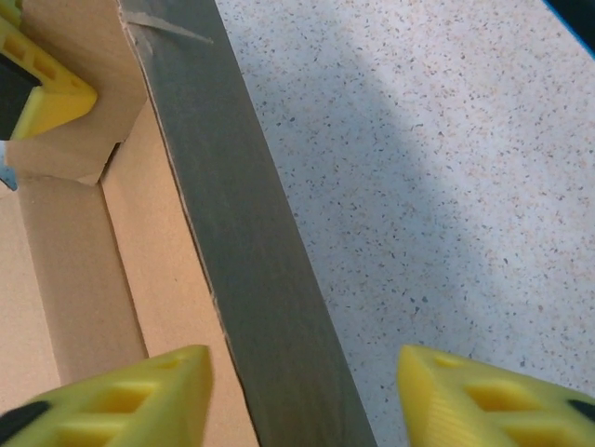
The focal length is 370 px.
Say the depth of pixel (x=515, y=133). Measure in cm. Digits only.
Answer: 29.6
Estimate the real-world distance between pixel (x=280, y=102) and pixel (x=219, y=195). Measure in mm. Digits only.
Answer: 212
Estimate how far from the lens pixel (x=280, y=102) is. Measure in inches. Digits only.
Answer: 11.6
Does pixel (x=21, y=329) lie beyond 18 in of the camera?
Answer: No
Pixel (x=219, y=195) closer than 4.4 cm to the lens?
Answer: No
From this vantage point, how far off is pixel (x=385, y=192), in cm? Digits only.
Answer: 27.8
